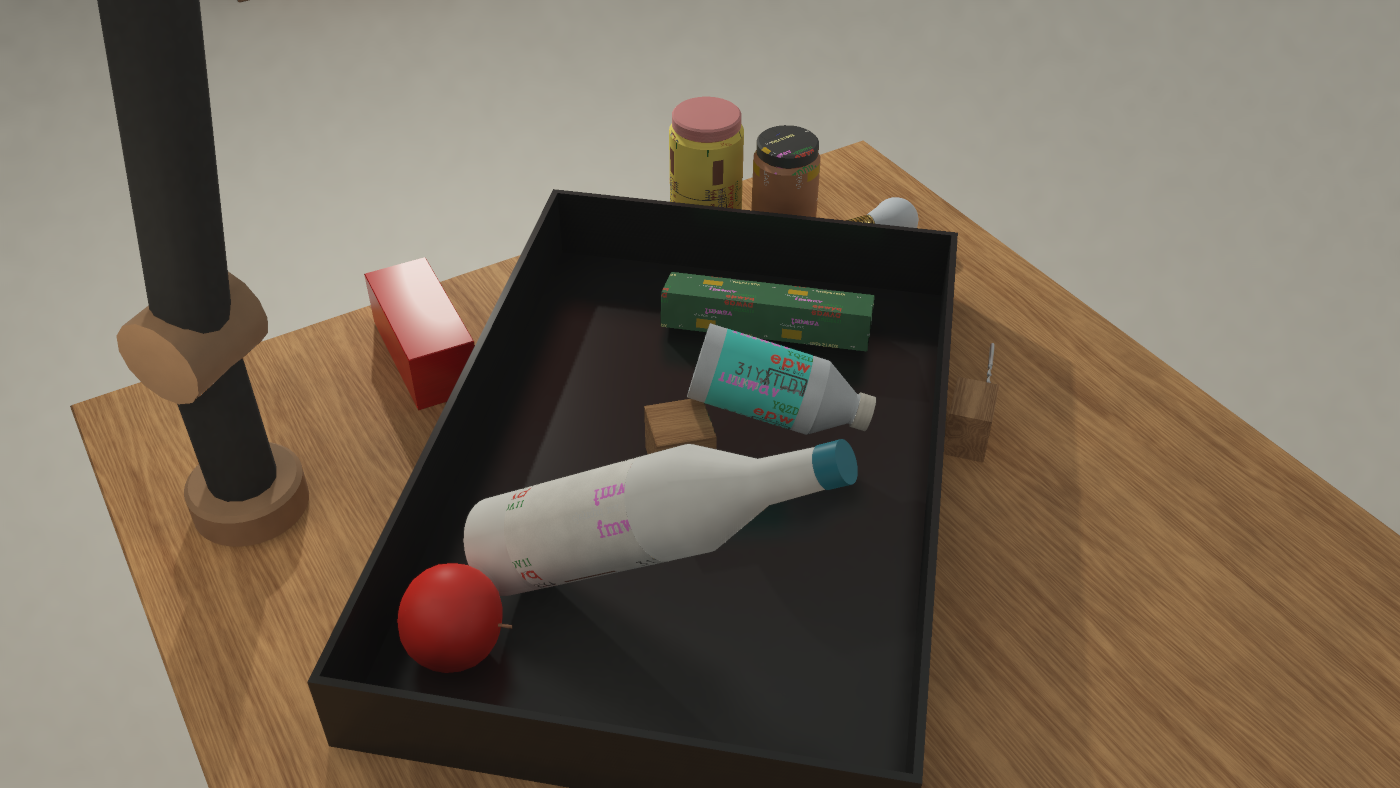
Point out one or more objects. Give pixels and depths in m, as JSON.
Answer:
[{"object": "box", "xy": [419, 329], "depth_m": 1.134}, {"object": "bottle", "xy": [775, 384], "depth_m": 1.032}]

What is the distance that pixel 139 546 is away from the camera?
1022mm

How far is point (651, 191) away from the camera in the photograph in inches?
100.18

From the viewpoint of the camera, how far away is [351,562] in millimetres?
1010

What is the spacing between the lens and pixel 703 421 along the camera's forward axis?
1056 millimetres

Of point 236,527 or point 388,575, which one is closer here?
point 388,575

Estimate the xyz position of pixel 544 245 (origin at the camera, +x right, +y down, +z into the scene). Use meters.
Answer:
(-0.152, -0.145, 1.248)

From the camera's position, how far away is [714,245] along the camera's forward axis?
1.277 meters

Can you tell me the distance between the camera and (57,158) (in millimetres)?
2629

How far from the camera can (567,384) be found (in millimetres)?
1165

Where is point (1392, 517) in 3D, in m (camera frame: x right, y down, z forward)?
(1.027, 0.183, 1.895)

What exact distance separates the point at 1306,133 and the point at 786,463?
7.664ft

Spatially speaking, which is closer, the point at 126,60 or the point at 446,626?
the point at 126,60

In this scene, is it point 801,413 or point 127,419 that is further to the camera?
point 127,419

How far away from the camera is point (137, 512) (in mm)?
1049

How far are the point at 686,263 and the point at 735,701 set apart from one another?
525 millimetres

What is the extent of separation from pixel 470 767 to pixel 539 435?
0.329m

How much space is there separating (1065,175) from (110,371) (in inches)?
72.12
